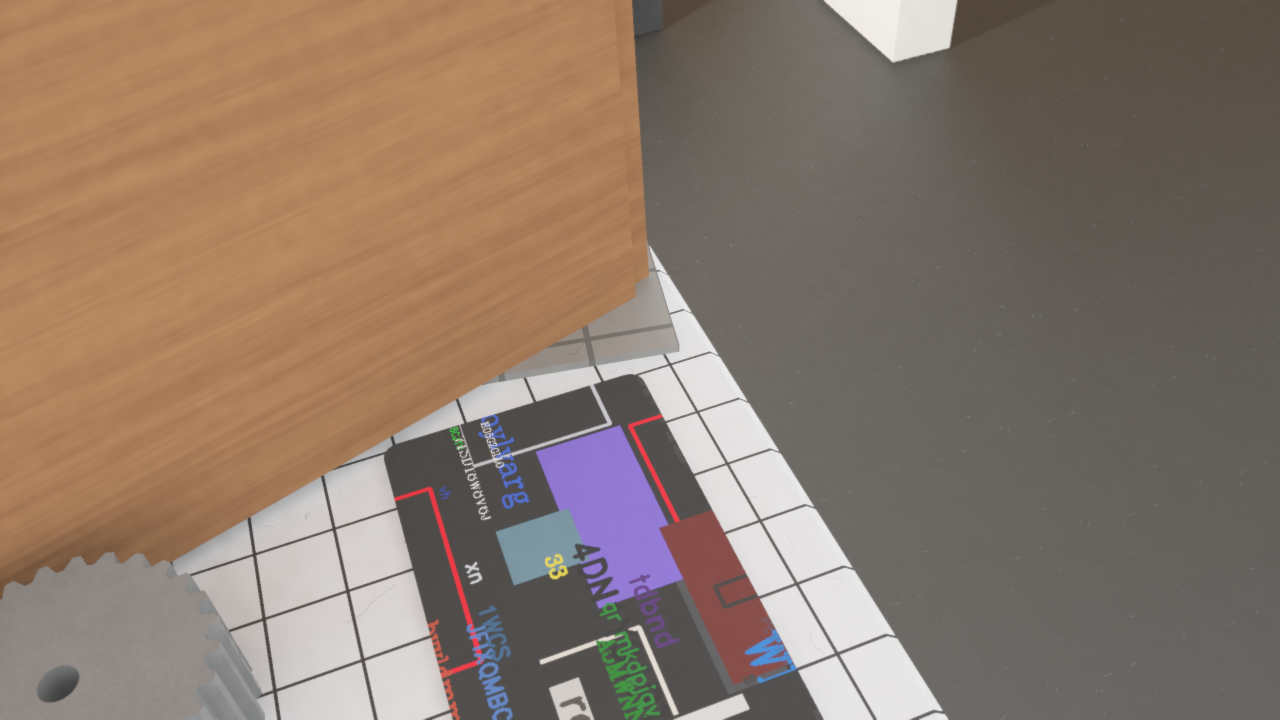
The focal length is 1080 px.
Q1. camera to point [117, 680] distance pls
Measure in mm. No need to be exact. Digits only.
A1. 155

Q2. Measured from the camera, is point [1247, 593] farther than point [222, 212]?
A2. Yes

Q3. How far away does point [320, 53] sit from the point where this was shot? Measure in mm. No need to be exact. Digits only.
A3. 160

Q4. How far are point [672, 587] and point [583, 549] from each other? Measure in mm. No need to be exact. Digits only.
A4. 18

Q5. Give an estimate of the distance between point [564, 641] and point [222, 212]. Measure in mm. No need to be exact. Digits only.
A5. 87

Q6. How far is it from point [320, 53] over to point [117, 680]? Measure in mm. No need to be exact. Digits only.
A6. 95

Q7. i need the depth for point [672, 587]
Measure in mm. No need to be exact. Digits only.
A7. 186

Q8. Compute the depth of point [564, 641] in camera coordinates. Measure in mm. No need to be exact. Digits only.
A8. 180

